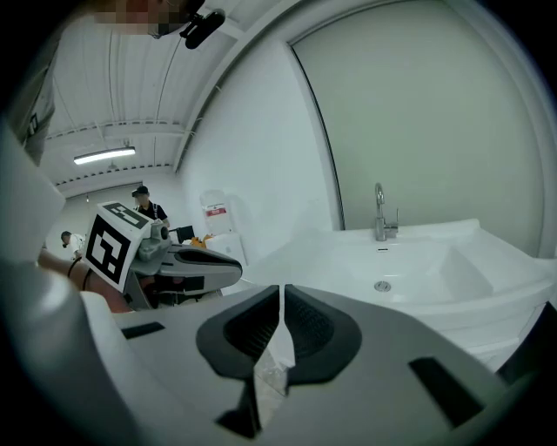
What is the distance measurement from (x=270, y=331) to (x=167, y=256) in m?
0.151

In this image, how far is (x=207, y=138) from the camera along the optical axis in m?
1.582

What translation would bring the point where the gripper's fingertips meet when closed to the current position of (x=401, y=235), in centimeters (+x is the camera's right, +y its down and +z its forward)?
(56.5, 1.3, 37.2)

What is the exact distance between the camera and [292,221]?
2.974ft

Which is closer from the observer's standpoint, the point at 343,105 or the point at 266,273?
the point at 266,273

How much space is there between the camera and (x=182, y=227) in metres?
2.882

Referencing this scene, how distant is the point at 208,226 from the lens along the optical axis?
4.275ft

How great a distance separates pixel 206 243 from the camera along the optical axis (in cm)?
129.1

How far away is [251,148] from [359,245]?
1076mm

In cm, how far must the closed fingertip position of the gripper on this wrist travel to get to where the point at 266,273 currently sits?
43.3

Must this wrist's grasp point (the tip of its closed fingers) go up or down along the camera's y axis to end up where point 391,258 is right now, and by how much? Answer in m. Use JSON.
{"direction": "down", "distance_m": 0.095}

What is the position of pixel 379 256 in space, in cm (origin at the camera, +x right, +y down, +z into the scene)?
(40.7, 14.6, 46.1)

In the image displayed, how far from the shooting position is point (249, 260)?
140.0 cm

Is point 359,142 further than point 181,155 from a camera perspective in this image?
No

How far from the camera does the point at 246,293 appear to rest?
0.284 ft

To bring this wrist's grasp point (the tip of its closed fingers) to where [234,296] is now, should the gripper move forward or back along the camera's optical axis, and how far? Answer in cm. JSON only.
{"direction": "back", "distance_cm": 2.6}

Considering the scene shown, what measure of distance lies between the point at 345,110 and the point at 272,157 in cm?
59.4

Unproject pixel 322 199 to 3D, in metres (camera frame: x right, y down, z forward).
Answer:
(0.241, -0.123, 0.730)

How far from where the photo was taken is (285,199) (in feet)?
2.983

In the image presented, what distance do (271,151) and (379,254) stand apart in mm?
925

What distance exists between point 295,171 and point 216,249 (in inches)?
40.74

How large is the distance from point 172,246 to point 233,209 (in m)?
1.300

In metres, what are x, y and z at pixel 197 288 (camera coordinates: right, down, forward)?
(-0.098, 0.080, 0.132)

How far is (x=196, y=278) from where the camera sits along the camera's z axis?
0.130 metres

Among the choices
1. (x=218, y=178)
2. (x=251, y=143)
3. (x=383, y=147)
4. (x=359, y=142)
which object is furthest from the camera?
(x=218, y=178)

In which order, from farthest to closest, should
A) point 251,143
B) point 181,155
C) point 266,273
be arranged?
point 181,155
point 251,143
point 266,273

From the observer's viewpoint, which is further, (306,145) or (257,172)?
(257,172)
